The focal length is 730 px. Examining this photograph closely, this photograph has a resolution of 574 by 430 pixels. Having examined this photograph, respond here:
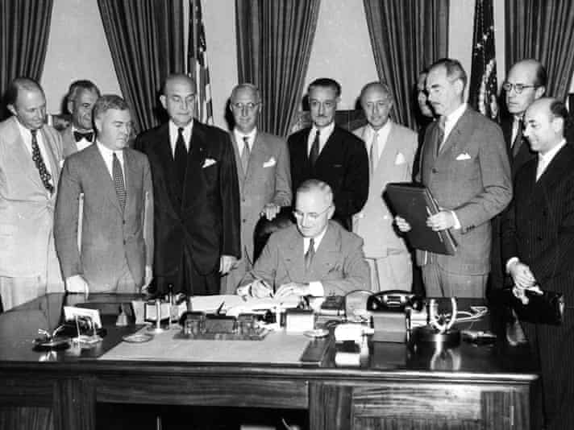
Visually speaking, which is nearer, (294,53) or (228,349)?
(228,349)

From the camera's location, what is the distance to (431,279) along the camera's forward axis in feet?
13.7

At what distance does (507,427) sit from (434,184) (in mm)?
2003

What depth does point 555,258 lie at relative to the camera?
144 inches

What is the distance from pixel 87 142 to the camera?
5357 millimetres

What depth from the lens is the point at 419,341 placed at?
2716mm

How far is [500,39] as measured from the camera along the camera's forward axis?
6.57 meters

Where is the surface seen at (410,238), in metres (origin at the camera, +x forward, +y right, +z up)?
(4.23, 0.72, -0.14)

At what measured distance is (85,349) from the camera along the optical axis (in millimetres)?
2751

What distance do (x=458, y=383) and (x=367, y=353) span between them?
366 millimetres

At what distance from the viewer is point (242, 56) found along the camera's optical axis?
23.9ft

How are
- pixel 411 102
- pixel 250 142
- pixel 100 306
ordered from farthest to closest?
pixel 411 102, pixel 250 142, pixel 100 306

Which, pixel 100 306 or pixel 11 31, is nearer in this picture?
pixel 100 306

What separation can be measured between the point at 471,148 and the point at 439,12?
299cm

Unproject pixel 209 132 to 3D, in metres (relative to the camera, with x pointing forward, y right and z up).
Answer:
(4.79, -0.51, 0.54)

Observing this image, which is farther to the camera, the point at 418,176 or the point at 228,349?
the point at 418,176

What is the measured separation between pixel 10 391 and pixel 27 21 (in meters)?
5.04

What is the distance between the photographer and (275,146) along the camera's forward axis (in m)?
5.11

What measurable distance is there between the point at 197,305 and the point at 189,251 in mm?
1307

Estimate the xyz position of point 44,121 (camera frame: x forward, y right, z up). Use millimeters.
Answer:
(4803, -1597, 614)

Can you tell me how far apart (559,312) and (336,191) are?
1956mm

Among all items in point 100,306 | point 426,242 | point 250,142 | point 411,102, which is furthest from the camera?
point 411,102

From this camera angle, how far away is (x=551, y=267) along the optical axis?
12.0 ft
